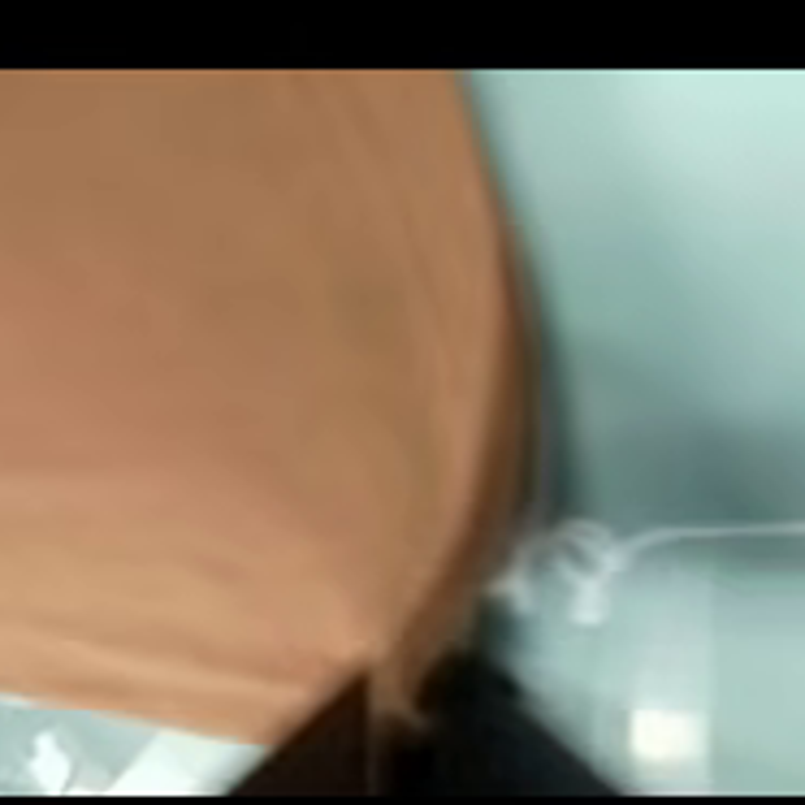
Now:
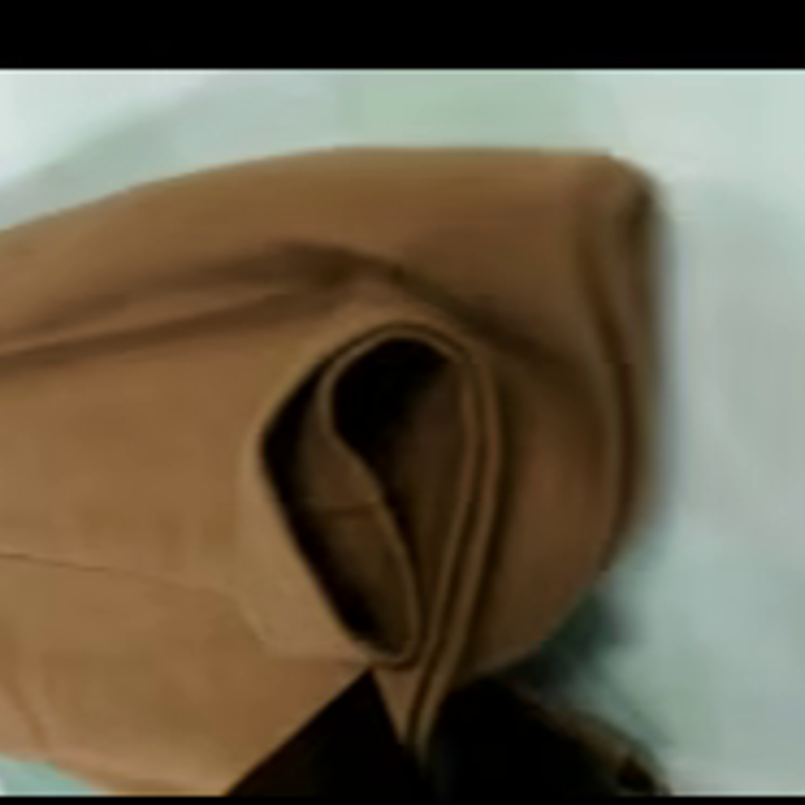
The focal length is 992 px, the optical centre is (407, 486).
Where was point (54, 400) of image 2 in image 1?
out of view
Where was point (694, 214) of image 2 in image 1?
out of view
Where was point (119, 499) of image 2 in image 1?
out of view
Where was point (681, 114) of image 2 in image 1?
out of view
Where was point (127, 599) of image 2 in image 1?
out of view
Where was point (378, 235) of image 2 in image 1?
out of view
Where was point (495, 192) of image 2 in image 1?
out of view
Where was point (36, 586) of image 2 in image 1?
out of view
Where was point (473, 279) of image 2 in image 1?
out of view
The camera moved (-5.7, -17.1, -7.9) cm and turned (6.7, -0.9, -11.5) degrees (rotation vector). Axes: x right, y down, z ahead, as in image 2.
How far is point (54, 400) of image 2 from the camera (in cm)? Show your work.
In image 1: out of view, so can't triangulate
Depth by eye ≈ 19.1 cm
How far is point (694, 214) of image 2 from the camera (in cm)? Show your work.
In image 1: out of view, so can't triangulate
Depth by eye ≈ 13.0 cm
